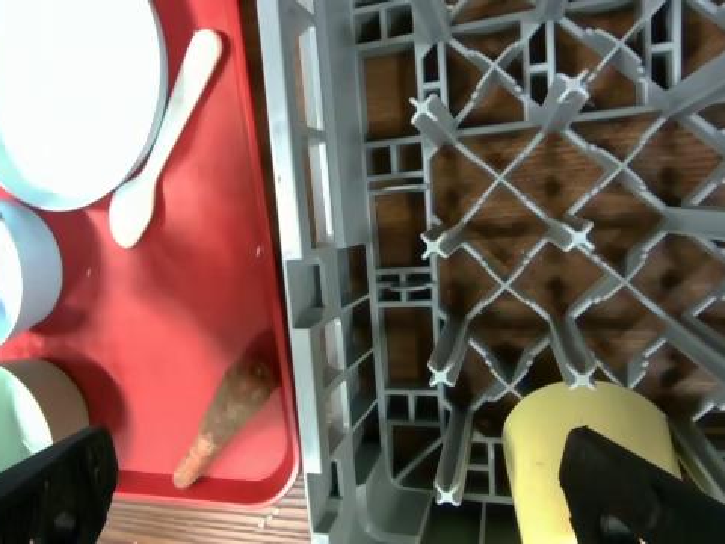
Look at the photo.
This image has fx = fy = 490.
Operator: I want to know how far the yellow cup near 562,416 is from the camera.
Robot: 21.9cm
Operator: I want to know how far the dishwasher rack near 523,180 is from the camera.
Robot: 26.5cm
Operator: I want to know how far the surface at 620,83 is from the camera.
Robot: 24.2cm
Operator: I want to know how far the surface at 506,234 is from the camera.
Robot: 27.3cm
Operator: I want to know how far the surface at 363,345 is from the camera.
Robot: 27.9cm
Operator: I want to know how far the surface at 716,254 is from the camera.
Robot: 23.3cm
